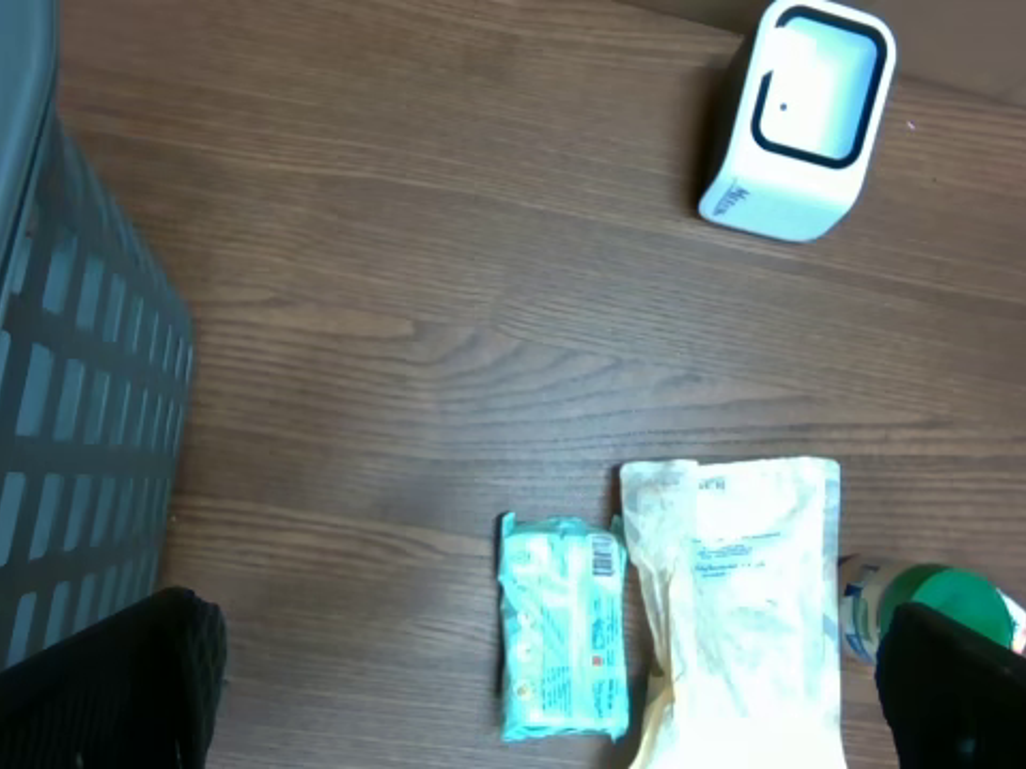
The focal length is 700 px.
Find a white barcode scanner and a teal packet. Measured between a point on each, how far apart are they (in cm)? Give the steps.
White barcode scanner: pixel (811, 71), depth ≈ 41.4 cm
Teal packet: pixel (565, 558), depth ≈ 40.3 cm
Offset across the image ≈ 32.5 cm
Depth offset = 41.4 - 40.3 = 1.1 cm
Straight-line distance = sqrt(offset across the image^2 + depth offset^2) = sqrt(32.5^2 + 1.1^2) = 32.5 cm
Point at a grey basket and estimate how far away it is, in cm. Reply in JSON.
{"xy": [26, 323], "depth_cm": 18.3}
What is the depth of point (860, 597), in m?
0.421
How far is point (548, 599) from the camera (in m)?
0.398
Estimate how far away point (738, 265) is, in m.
0.474
